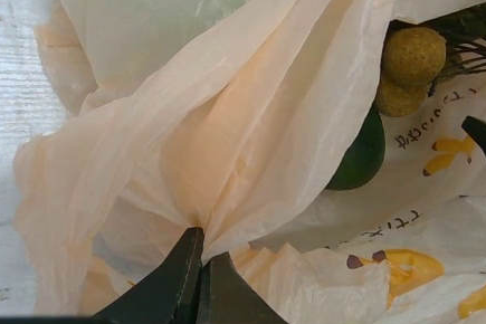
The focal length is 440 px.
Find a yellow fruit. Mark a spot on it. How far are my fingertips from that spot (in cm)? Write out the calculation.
Where the fingertips would meet: at (204, 242), depth ≈ 14.9 cm
Yellow fruit: at (396, 102), depth ≈ 23.3 cm
Ahead = object depth - fingertip depth = 23.3 - 14.9 = 8.4 cm
Right of the fingertips ≈ 9.9 cm
Down from the fingertips ≈ -6.5 cm
Total distance = √(ahead² + right² + down²) = √(8.4² + 9.9² + (-6.5)²) = 14.5 cm
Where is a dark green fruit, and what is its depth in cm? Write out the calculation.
Pixel: (363, 158)
Edges: (346, 189), (383, 125)
Span in pixels = √((383 - 346)² + (189 - 125)²) = 74 px
True span ≈ 4.1 cm
Distance = focal length × true span / span in pixels = 440 × 4.1 / 74 = 24.4 cm
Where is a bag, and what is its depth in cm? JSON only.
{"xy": [227, 144], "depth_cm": 14.5}
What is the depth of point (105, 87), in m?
0.220
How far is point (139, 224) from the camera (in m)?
0.190
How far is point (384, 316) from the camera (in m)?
0.245
